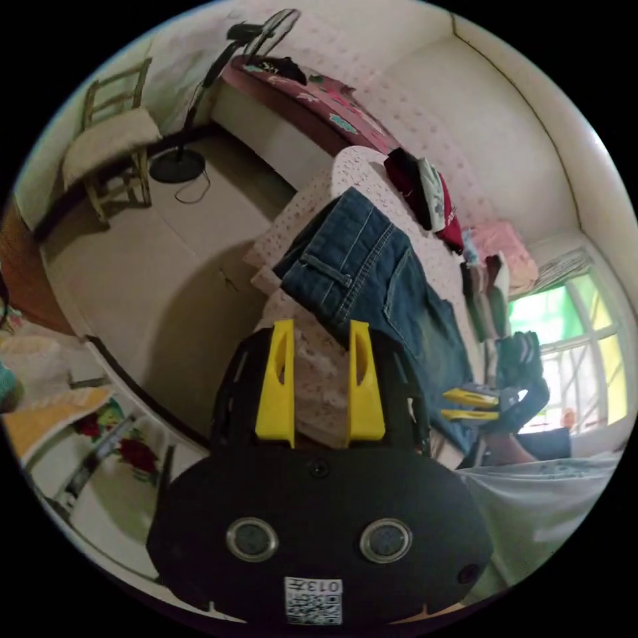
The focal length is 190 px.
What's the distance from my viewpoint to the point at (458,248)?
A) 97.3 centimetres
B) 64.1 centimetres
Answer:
B)
